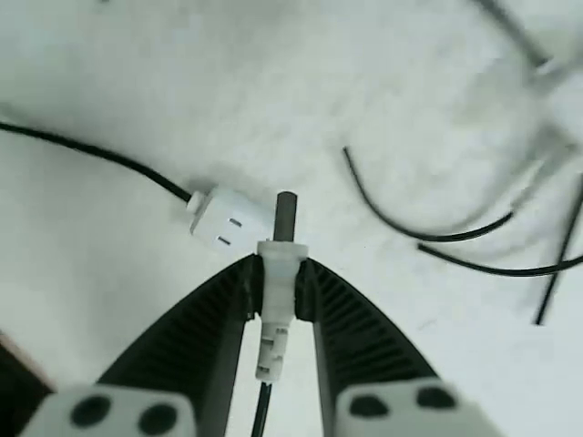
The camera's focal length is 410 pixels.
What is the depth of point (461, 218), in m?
0.250
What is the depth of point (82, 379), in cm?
26.4
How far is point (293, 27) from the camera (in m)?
0.209
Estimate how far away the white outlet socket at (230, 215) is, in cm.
22.8
